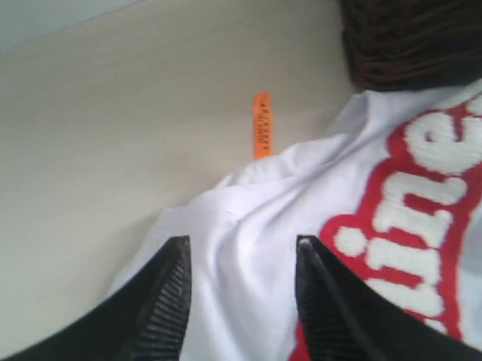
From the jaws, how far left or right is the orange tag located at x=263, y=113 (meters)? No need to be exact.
0.02 meters right
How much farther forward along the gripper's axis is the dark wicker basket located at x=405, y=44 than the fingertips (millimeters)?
about 173 millimeters
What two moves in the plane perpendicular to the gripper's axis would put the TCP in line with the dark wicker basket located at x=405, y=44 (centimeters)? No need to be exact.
11 centimeters right, 6 centimeters up
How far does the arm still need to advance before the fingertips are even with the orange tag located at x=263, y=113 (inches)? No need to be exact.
about 9 inches
